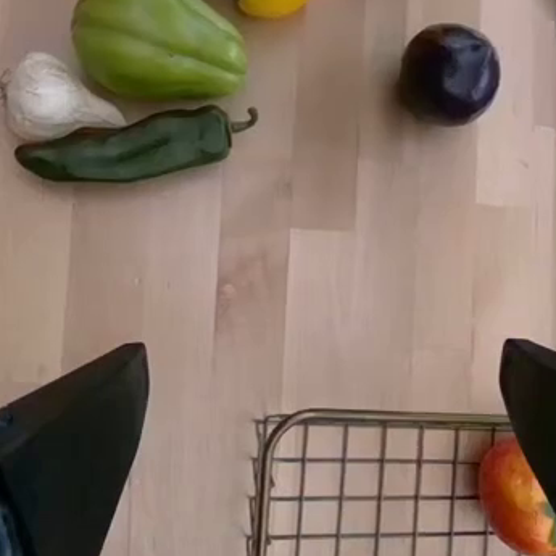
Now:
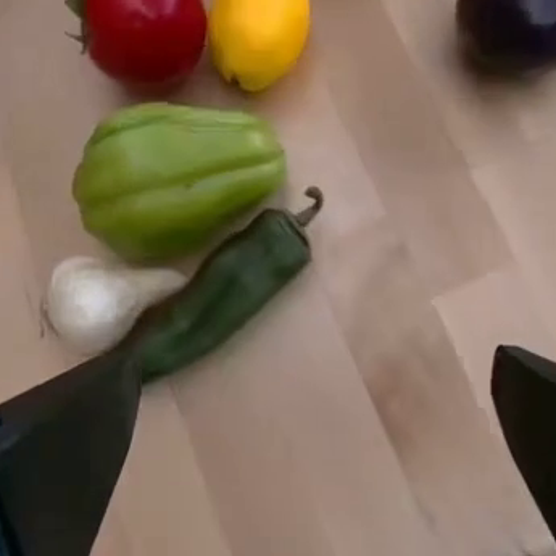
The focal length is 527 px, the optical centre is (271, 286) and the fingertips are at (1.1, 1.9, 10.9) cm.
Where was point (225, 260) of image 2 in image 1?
[167, 124]
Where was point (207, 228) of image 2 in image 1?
[165, 93]
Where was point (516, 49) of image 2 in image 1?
[427, 97]
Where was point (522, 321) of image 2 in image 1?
[338, 273]
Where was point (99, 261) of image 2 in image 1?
[68, 70]
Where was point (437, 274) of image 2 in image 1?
[302, 214]
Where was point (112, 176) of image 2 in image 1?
[115, 11]
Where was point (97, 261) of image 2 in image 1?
[67, 69]
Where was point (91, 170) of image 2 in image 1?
out of view
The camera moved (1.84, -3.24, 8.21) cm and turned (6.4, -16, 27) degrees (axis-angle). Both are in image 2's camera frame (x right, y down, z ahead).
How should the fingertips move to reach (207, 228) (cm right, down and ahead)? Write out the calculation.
Match in image 1: (165, 93)
Lens distortion: small
Corrected for the turn = (165, 93) rotated by (-6.4, 16, -27) degrees = (252, 192)
Parallax in x = 252 - 207 = 45 px
Pixels from centre = 252 - 271 = -19 px
Depth = (focal length · move right - pixels from centre · move ahead) / parallax = (527 · 1.84 - (-19) · 8.21) / 45 = (969.68 - (-155.99)) / 45 = 1125.67 / 45 = 25.0 cm
Right of the camera = (x - centre x) · depth / focal length = (207 - 271) · 25.0 / 527 = -3.0 cm
Down from the camera = (y - centre y) · depth / focal length = (228 - 286) · 25.0 / 527 = -2.8 cm
Offset = (right, down, depth) - fingertips = (-3.0, -2.8, 25.0) - (1.1, 1.9, 10.9) = (-4.1, -4.7, 14.1) cm
Between the fingers? no
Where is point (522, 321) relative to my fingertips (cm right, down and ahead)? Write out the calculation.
Match in image 1: (338, 273)
Lens distortion: small
Corrected for the turn = (338, 273) rotated by (-6.4, 16, -27) degrees = (491, 264)
Parallax in y = 264 - 321 = -57 px
Pixels from centre = 264 - 286 = -22 px
Depth = (focal length · move down - pixels from centre · move ahead) / parallax = (527 · (-3.24) - (-22) · 8.21) / (-57) = (-1707.48 - (-180.62)) / (-57) = -1526.86 / (-57) = 26.8 cm
Right of the camera = (x - centre x) · depth / focal length = (522 - 271) · 26.8 / 527 = 12.8 cm
Down from the camera = (y - centre y) · depth / focal length = (321 - 286) · 26.8 / 527 = 1.8 cm
Offset = (right, down, depth) - fingertips = (12.8, 1.8, 26.8) - (1.1, 1.9, 10.9) = (11.7, -0.1, 15.9) cm
Between the fingers? no
